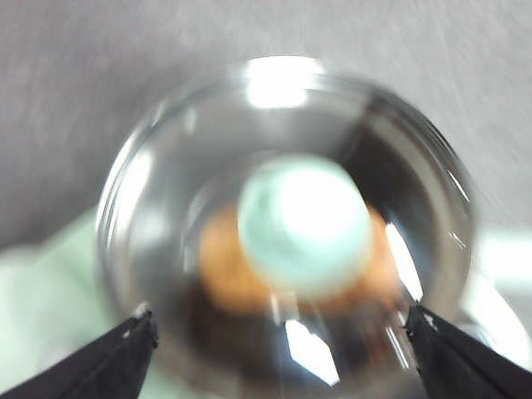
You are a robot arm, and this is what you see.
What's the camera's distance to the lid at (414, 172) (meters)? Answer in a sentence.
The camera is 0.191 meters from the lid at (414, 172).
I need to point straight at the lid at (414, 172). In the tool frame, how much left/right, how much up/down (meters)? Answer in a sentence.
To center the lid at (414, 172) on the tool axis, the gripper moves 0.059 meters to the right and 0.025 meters up.
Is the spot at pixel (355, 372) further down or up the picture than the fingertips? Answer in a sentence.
In the picture, the spot at pixel (355, 372) appears further down.
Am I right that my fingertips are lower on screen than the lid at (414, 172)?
Yes.
